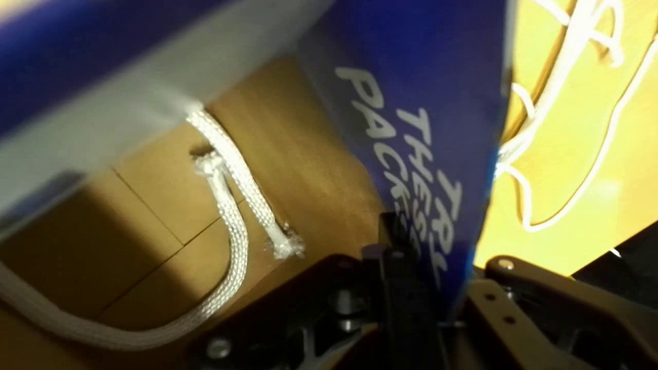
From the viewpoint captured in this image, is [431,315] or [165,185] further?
[165,185]

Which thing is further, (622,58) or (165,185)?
(622,58)

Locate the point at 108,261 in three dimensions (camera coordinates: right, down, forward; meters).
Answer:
(-0.168, 0.057, 0.286)

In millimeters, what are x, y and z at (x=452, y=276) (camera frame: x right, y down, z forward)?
(34, 25, 106)

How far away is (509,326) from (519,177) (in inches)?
13.74

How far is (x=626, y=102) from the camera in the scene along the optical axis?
15.93 inches

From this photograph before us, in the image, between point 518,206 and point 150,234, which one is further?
point 518,206

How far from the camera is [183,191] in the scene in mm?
283

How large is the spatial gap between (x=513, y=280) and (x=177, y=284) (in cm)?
28.0

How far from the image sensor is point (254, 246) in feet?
1.069

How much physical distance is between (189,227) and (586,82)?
15.52 inches

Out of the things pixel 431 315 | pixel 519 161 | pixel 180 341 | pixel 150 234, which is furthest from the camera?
pixel 519 161

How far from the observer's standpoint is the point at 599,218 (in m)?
0.498

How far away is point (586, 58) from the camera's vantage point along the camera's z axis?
1.173 ft

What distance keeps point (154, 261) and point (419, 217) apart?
0.810ft

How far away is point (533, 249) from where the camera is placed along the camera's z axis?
47.9cm

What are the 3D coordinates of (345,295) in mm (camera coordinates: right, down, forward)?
(4, 34, 117)

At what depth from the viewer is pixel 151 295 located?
313 mm

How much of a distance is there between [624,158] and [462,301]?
1.575ft

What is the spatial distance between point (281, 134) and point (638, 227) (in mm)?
559

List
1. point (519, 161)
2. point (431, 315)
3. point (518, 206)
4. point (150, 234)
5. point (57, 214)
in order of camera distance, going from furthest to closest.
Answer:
1. point (518, 206)
2. point (519, 161)
3. point (150, 234)
4. point (57, 214)
5. point (431, 315)

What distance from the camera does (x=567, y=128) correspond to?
1.291ft

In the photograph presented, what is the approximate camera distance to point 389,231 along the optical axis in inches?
5.93
